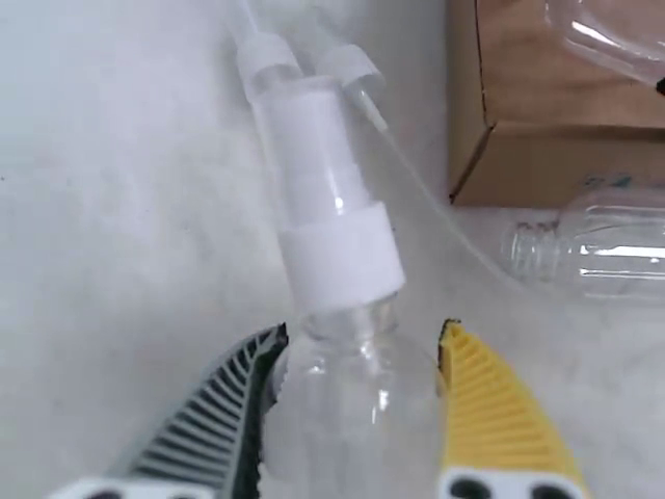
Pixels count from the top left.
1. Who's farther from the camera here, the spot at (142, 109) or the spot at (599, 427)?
The spot at (142, 109) sits farther back.
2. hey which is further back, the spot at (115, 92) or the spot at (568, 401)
The spot at (115, 92) sits farther back.
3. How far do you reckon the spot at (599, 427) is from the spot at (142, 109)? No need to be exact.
I'd say 214 mm.
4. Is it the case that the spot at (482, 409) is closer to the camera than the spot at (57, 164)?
Yes.
